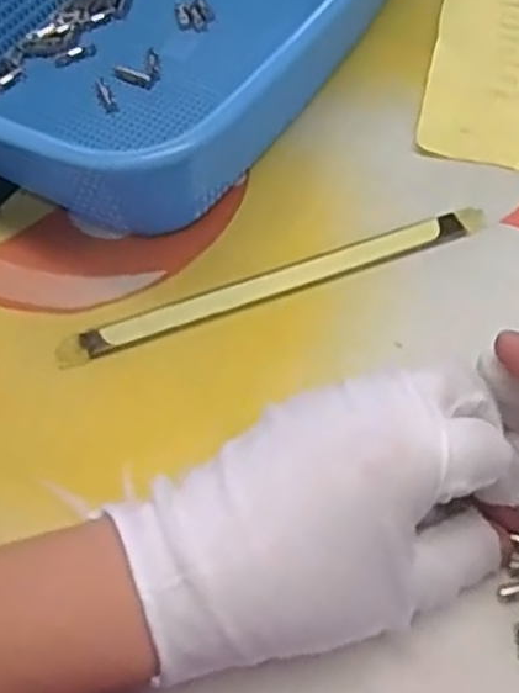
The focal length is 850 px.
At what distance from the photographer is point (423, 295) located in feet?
1.204

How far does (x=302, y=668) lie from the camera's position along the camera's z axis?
294mm

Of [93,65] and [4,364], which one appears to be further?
[93,65]

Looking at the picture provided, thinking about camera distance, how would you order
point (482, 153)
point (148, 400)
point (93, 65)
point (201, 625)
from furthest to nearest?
point (93, 65)
point (482, 153)
point (148, 400)
point (201, 625)

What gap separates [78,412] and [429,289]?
6.19 inches

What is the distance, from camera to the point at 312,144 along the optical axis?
41.1 cm

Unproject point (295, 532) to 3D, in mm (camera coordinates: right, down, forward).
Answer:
(11, 53, 261)

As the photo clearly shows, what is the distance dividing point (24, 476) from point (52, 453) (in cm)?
1.3

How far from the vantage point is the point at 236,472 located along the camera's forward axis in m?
0.280

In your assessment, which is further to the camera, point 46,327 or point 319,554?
point 46,327

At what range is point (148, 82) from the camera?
1.463 ft

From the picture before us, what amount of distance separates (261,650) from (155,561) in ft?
0.132

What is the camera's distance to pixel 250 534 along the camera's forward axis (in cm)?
26.4

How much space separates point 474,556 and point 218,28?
0.324 m

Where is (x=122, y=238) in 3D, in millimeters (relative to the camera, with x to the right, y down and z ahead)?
(-65, -52, 401)

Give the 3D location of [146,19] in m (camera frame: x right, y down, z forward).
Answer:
(-0.066, -0.190, 0.474)

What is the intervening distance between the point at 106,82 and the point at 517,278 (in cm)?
23.7

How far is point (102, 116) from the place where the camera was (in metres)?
0.432

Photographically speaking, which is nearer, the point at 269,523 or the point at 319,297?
the point at 269,523

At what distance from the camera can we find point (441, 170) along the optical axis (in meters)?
0.401

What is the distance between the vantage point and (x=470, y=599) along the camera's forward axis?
11.84 inches

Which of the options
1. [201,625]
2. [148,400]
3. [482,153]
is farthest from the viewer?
[482,153]

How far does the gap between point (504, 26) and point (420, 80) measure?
6.4 cm
